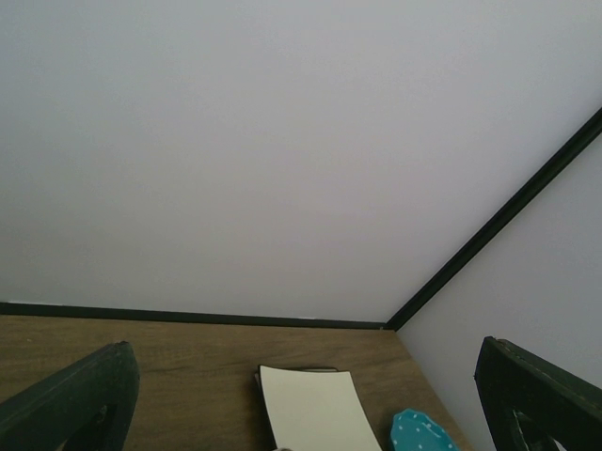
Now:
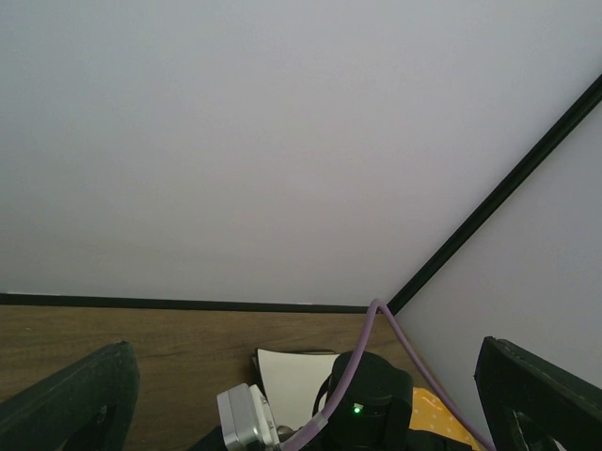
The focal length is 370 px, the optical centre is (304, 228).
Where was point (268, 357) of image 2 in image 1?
[270, 374]
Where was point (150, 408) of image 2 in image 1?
[150, 425]
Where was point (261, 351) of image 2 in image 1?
[263, 368]
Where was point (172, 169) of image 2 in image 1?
[182, 182]
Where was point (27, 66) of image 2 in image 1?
[43, 77]
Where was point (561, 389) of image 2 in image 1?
on the gripper
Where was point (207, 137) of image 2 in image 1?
[218, 151]
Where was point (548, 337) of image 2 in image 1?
[554, 361]
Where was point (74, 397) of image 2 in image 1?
on the gripper
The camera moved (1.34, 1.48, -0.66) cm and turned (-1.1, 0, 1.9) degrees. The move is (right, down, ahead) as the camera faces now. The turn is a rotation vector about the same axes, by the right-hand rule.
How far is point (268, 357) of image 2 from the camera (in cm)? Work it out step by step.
Match in image 1: (270, 374)
Lens distortion: small
Without the rotation = (270, 374) rotated by (1.1, 0, -1.9) degrees = (275, 367)
Parallax in y = 367 - 357 = 10 px
Pixels from centre = 367 - 228 = 139 px
Depth = (focal length * move down - pixels from centre * move ahead) / parallax = (370 * 1.48 - 139 * (-0.66)) / 10 = (547.6 - (-91.74)) / 10 = 639.34 / 10 = 63.9 cm
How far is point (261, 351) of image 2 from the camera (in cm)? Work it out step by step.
Match in image 1: (263, 368)
Lens distortion: small
Without the rotation = (263, 368) rotated by (1.1, 0, -1.9) degrees = (268, 361)
Parallax in y = 361 - 351 = 10 px
Pixels from centre = 361 - 228 = 133 px
Depth = (focal length * move down - pixels from centre * move ahead) / parallax = (370 * 1.48 - 133 * (-0.66)) / 10 = (547.6 - (-87.78)) / 10 = 635.38 / 10 = 63.5 cm
